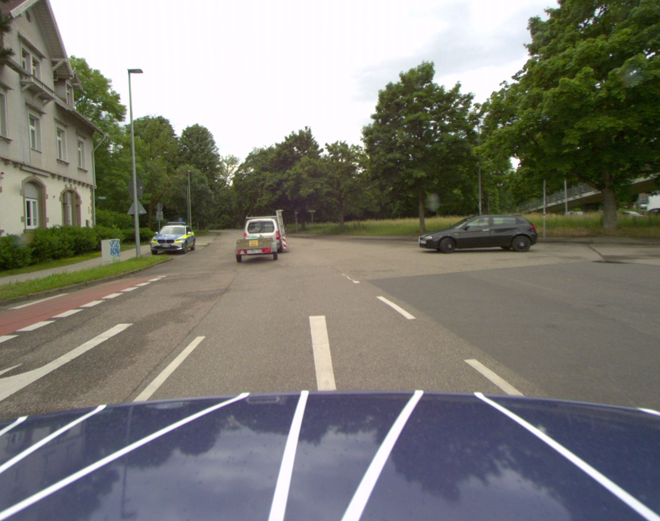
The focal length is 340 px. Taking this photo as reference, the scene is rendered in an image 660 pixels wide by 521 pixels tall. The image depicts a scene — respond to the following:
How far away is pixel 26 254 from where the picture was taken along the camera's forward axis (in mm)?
11845

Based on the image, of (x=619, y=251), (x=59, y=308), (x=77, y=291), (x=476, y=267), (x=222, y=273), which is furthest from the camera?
(x=619, y=251)

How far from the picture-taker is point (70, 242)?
1529 cm

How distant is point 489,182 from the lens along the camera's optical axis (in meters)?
46.2

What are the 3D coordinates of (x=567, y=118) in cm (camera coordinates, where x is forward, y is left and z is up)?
(1797, -1233, 749)

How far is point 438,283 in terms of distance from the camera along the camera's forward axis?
831 cm

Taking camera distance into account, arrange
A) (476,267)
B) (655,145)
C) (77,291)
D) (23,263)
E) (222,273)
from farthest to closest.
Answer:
(655,145), (23,263), (222,273), (476,267), (77,291)

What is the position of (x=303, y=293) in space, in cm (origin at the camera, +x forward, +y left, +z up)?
(766, 63, -73)

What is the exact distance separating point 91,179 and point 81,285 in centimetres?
1901

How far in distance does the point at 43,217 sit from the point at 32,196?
50.4 inches

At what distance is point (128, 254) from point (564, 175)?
25.2 metres

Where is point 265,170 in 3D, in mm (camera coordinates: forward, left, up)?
(53655, 10796, 14926)

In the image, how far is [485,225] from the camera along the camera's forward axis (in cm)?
1335

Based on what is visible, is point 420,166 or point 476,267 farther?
point 420,166

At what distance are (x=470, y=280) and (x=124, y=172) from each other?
34725 mm

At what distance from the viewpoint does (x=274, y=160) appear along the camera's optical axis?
4340cm

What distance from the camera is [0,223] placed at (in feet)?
45.3

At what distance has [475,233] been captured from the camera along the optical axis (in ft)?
42.8

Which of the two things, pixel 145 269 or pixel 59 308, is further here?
pixel 145 269

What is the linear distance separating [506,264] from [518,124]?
9.16m

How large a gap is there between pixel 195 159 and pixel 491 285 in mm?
59400

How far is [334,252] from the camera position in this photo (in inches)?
646

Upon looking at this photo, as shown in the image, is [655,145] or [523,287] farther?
[655,145]
